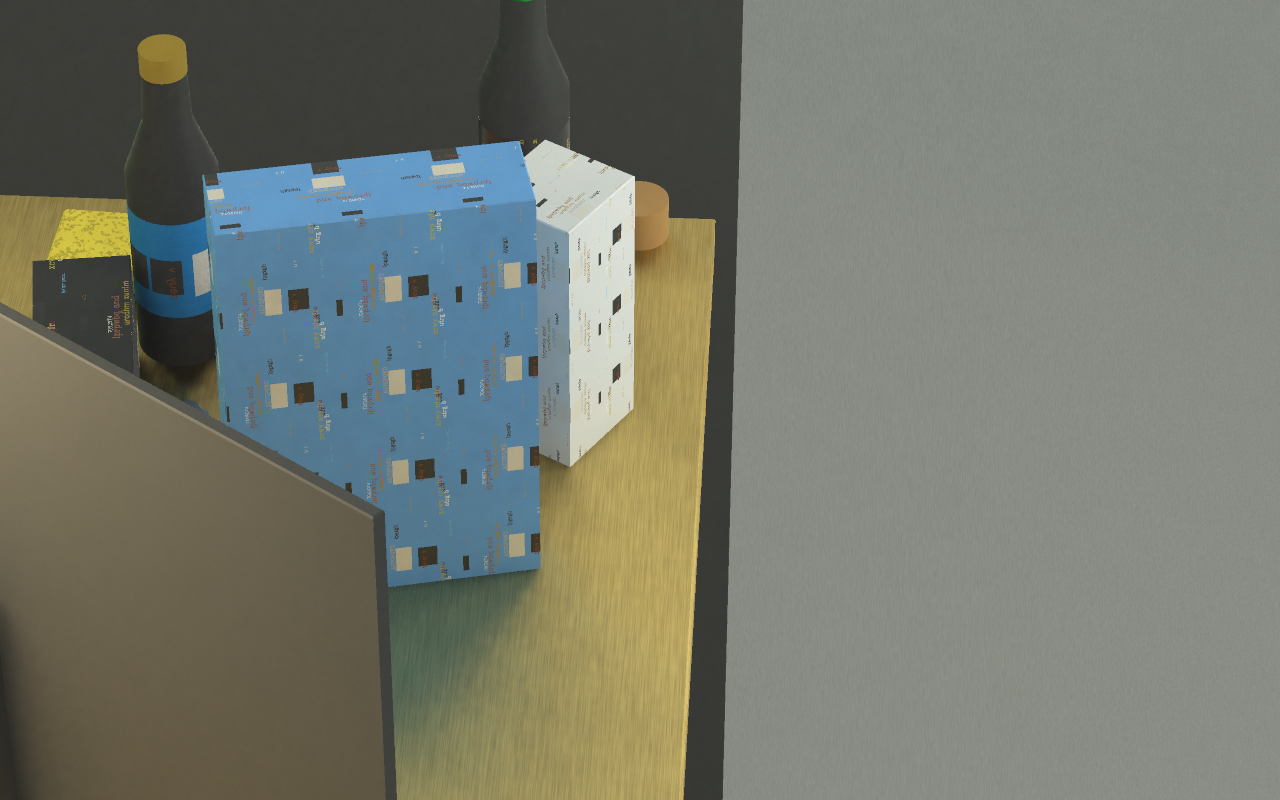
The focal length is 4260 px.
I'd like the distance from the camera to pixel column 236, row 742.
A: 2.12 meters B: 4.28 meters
A
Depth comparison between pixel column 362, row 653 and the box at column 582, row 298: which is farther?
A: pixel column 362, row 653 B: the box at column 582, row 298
B
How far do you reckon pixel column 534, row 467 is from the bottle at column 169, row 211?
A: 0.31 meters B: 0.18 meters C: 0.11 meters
A
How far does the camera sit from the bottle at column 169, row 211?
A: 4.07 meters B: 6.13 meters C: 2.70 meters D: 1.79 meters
C
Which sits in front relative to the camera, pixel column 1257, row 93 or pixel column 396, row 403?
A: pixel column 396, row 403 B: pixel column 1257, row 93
A
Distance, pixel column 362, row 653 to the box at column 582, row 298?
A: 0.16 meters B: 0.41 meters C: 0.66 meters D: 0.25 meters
C
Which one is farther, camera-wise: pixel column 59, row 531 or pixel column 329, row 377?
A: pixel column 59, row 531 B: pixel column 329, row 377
B
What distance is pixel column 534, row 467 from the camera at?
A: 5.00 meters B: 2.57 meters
B
